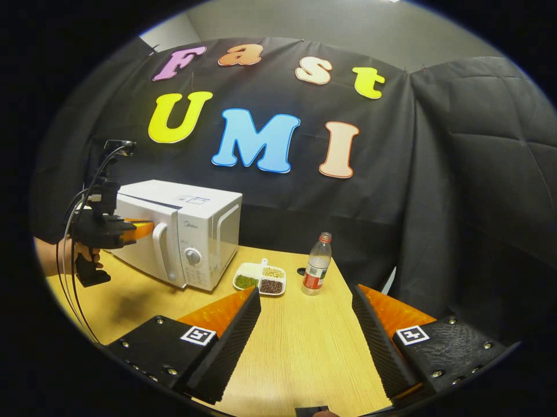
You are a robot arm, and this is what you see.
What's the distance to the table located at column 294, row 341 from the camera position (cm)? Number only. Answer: 29.9
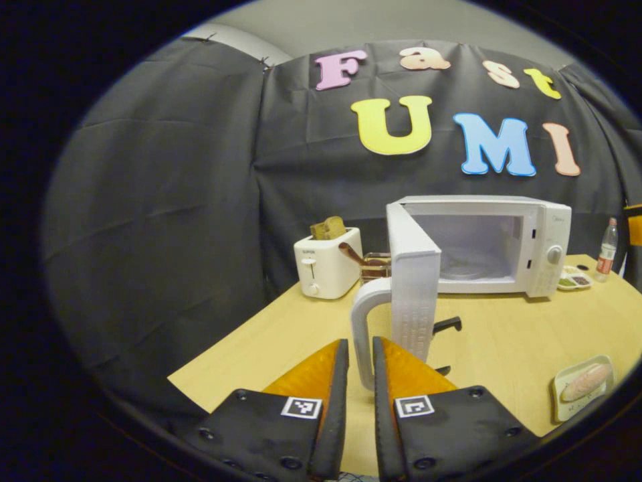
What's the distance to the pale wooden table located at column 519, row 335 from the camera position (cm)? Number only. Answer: 23.6
